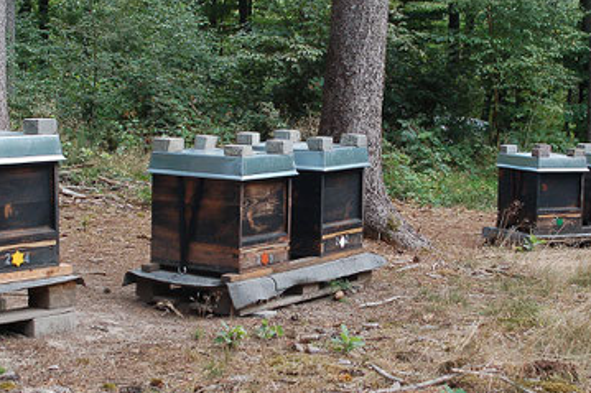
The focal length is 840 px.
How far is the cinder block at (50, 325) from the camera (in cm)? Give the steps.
Edge pixels: (23, 330), (77, 320)
Physical size ≈ 38.3 cm
Size in the image = √((77 - 23)² + (330 - 320)²) = 55 px
Distance from the camera = focal length × physical size / size in the image = 840 × 38.3 / 55 = 584.9 cm
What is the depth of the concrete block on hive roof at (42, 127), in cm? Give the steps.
Edge pixels: (22, 126), (57, 126)
Physical size ≈ 24.9 cm
Size in the image = 57 - 22 = 35 px
Distance from the camera = focal length × physical size / size in the image = 840 × 24.9 / 35 = 597.6 cm
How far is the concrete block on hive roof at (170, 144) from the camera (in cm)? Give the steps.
Edge pixels: (152, 143), (184, 144)
Physical size ≈ 26.0 cm
Size in the image = √((184 - 152)² + (144 - 143)²) = 32 px
Distance from the camera = focal length × physical size / size in the image = 840 × 26.0 / 32 = 682.5 cm
